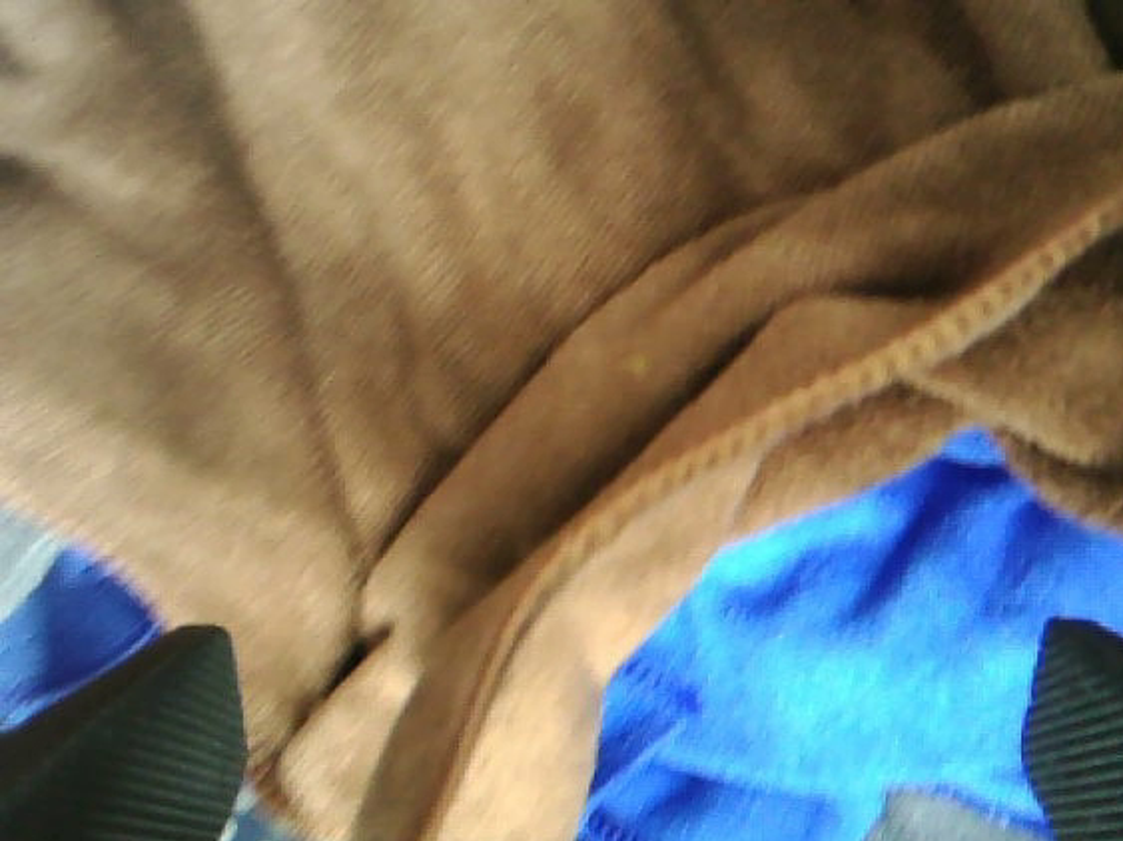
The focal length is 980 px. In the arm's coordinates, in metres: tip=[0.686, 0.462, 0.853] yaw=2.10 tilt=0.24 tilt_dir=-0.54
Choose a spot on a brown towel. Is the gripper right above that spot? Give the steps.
Brown towel: pixel (427, 319)
Going straight down, the gripper lands at: (665, 585)
Offset right in the picture ≈ -0.040 m
Offset up in the picture ≈ 0.031 m
Picture right, in the arm's axes = (cos(yaw), sin(yaw)) = (cos(2.10), sin(2.10)) = (-0.505, 0.863)
Picture up, in the arm's axes = (-sin(yaw), cos(yaw)) = (-0.863, -0.505)
Move = offset right × picture right + offset up × picture up = -0.040 × (-0.505, 0.863) + 0.031 × (-0.863, -0.505) = (-0.007, -0.050) m
New position = tip + move = (0.686, 0.462) + (-0.007, -0.050) = (0.679, 0.412) m
Length of the move = √((-0.007)² + (-0.050)²) = 0.050 m
Lined up (within 0.02 m)? 0.050 ≥ 0.02, so no
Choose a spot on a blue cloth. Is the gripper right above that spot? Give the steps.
Blue cloth: pixel (848, 656)
Going straight down, the gripper lands at: (665, 585)
Offset right in the picture ≈ 0.029 m
Offset up in the picture ≈ -0.022 m
Picture right, in the arm's axes = (cos(yaw), sin(yaw)) = (cos(2.10), sin(2.10)) = (-0.505, 0.863)
Picture up, in the arm's axes = (-sin(yaw), cos(yaw)) = (-0.863, -0.505)
Move = offset right × picture right + offset up × picture up = 0.029 × (-0.505, 0.863) + (-0.022) × (-0.863, -0.505) = (0.004, 0.036) m
New position = tip + move = (0.686, 0.462) + (0.004, 0.036) = (0.690, 0.498) m
Length of the move = √(0.004² + 0.036²) = 0.036 m
Lined up (within 0.02 m)? 0.036 ≥ 0.02, so no
